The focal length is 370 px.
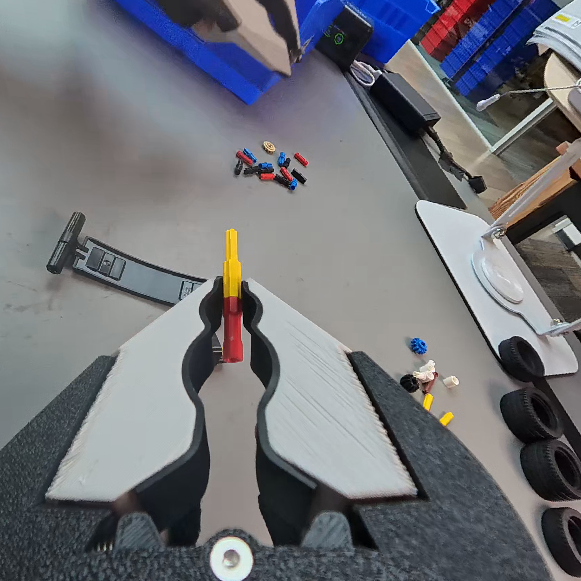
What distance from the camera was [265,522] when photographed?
17.3cm

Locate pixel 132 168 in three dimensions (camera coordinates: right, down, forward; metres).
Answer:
(-0.110, -0.083, 0.252)

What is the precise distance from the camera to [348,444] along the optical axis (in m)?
0.073

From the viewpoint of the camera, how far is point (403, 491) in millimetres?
66

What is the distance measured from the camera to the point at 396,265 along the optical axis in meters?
0.379

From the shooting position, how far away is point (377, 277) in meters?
0.350

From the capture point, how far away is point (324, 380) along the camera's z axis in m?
0.089

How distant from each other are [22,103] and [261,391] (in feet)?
0.783

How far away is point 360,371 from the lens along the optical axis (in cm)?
9.3

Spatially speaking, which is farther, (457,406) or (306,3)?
(306,3)

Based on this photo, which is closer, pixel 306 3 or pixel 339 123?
pixel 339 123

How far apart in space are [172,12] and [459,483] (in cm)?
29.4

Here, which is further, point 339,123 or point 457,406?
point 339,123

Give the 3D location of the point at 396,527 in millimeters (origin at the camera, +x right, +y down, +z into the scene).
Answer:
(17, 38, 60)

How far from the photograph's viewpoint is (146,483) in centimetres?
6.0

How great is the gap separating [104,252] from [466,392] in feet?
0.980

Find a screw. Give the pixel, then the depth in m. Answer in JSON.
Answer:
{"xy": [231, 559], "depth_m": 0.050}

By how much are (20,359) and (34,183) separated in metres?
0.111
